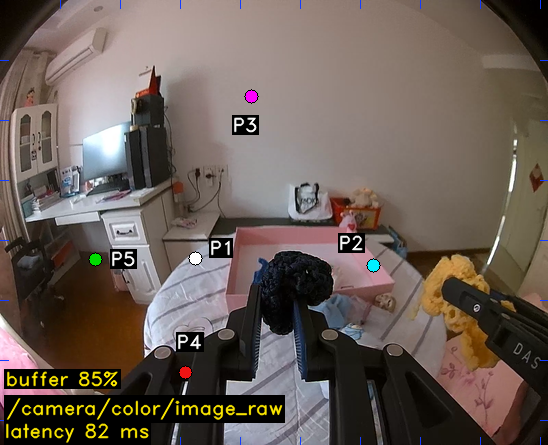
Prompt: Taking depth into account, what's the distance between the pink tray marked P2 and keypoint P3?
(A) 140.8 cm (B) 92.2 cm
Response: A

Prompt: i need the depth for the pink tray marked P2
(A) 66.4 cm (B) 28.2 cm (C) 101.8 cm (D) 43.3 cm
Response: D

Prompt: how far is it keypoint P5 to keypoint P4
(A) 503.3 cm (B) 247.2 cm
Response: B

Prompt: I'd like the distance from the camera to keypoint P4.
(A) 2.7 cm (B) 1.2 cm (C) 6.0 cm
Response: C

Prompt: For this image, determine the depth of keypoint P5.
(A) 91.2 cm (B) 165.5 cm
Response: B

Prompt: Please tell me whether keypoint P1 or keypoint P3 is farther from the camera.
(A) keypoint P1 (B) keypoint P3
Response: B

